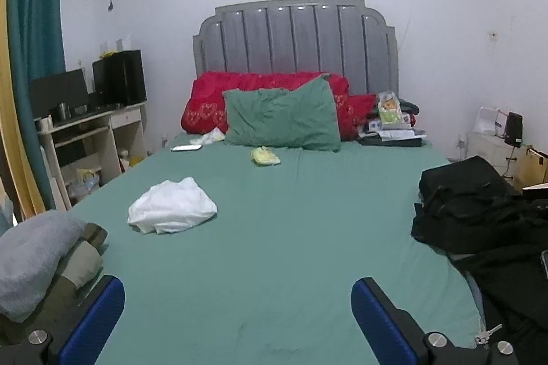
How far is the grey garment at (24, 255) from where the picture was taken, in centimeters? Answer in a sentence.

The distance from the camera to the grey garment at (24, 255) is 38.2 cm.

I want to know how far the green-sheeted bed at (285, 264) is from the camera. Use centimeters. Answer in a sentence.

Seen from the camera, the green-sheeted bed at (285, 264) lies at a depth of 53.1 cm.

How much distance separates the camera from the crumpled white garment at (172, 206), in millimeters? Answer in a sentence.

The range from the camera to the crumpled white garment at (172, 206) is 691 mm.

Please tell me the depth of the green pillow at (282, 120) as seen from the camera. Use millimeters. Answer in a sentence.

Looking through the camera, the green pillow at (282, 120) is about 1250 mm away.

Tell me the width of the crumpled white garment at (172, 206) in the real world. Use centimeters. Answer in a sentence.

The width of the crumpled white garment at (172, 206) is 22.1 cm.

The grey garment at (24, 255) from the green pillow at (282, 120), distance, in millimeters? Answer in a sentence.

The direct distance between the grey garment at (24, 255) and the green pillow at (282, 120) works out to 1158 mm.

